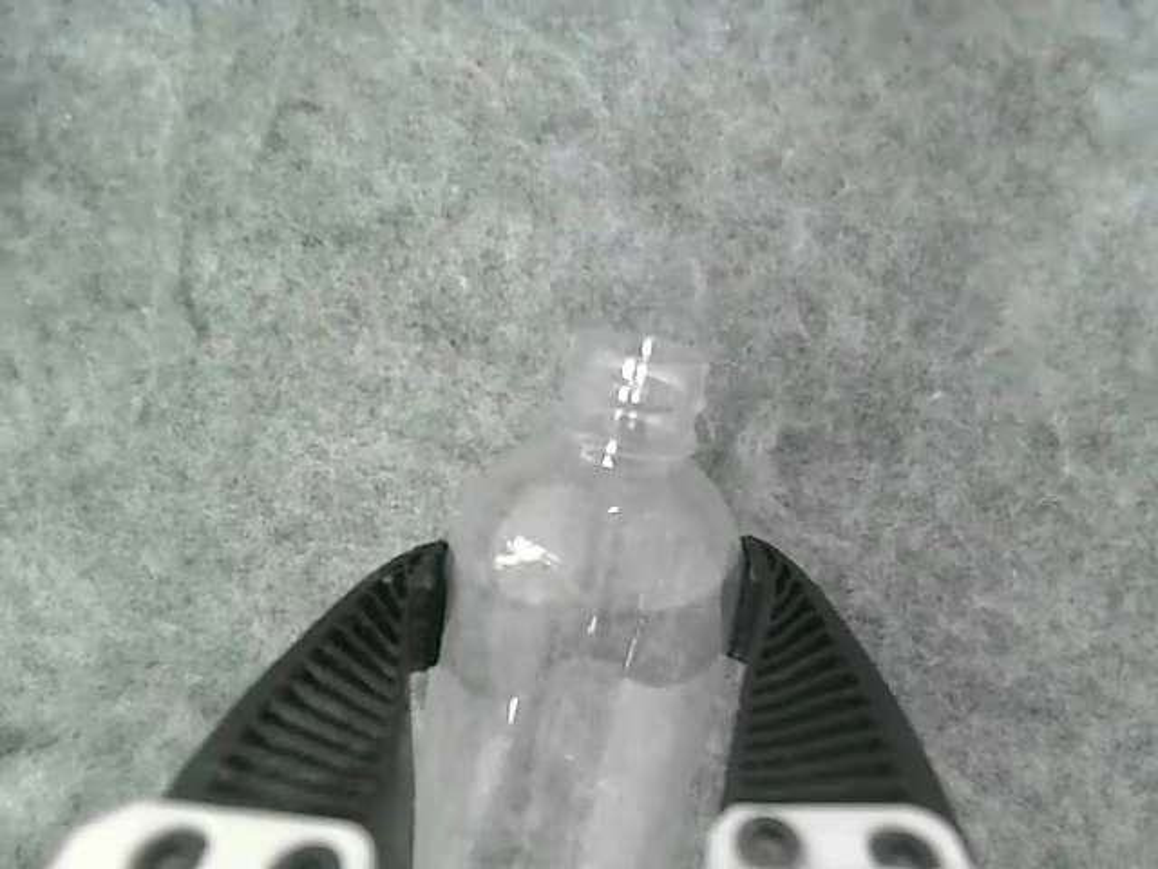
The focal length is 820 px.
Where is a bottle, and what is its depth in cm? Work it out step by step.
Pixel: (581, 692)
Edges: (449, 598), (722, 605)
Apparent size = sqrt((722 - 449)^2 + (605 - 598)^2) = 273 px
Actual size ≈ 4.4 cm
Depth = focal length * actual size / apparent size = 820 * 4.4 / 273 = 13.2 cm
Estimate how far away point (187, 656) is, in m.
0.155
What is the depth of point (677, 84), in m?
0.157
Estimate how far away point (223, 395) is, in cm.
15.6
